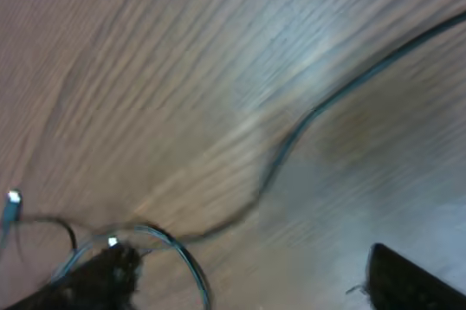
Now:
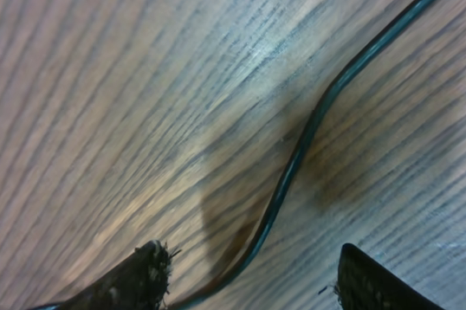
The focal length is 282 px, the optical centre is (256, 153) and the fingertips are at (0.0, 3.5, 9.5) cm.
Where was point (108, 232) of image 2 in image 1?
[165, 187]
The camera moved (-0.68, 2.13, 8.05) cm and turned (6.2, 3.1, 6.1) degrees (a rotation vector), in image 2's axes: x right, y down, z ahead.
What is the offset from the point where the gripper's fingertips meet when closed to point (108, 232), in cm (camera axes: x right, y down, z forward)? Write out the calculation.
Same point in image 1: (165, 187)
Lens distortion: small
Corrected for the turn = (165, 187) rotated by (-6.2, -3.1, -6.1) degrees = (152, 230)
Disparity in x = 152 − 108 = 44 px
Pixels from centre = 152 − 256 = -104 px
Depth = (focal length × move right − pixels from centre × move ahead) / disparity = (282 × (-0.68) − (-104) × 8.05) / 44 = (-191.76 − (-837.2)) / 44 = 645.44 / 44 = 14.7 cm
Right of the camera = (x − centre x) × depth / focal length = (108 − 256) × 14.7 / 282 = -7.7 cm
Down from the camera = (y − centre y) × depth / focal length = (232 − 153) × 14.7 / 282 = 4.1 cm
From the fingertips = (right, down, depth) − fingertips = (-7.7, 4.1, 14.7) − (0.0, 3.5, 9.5) = (-7.7, 0.6, 5.2) cm
If I closed now, would that point be between the fingertips? no
